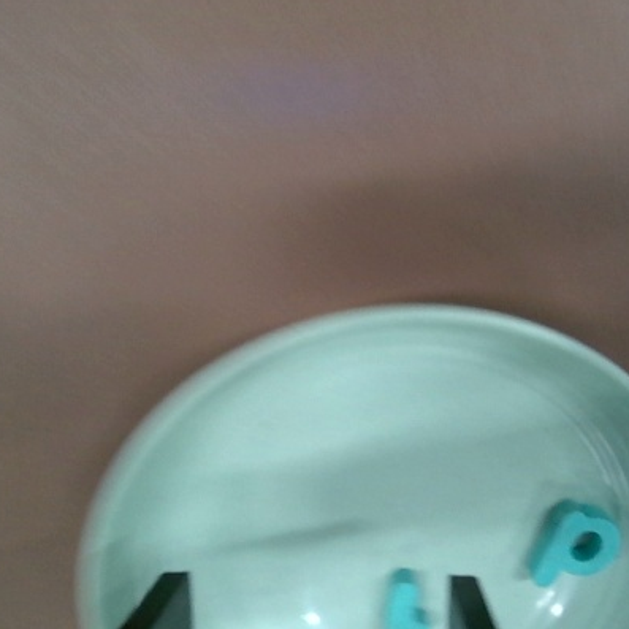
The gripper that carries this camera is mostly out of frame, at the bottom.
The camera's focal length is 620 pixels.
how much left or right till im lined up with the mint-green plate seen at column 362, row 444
Right: 1.1 cm

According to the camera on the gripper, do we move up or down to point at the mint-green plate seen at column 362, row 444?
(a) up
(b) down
a

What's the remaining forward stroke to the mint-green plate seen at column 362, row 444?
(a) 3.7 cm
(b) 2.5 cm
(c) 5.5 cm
a

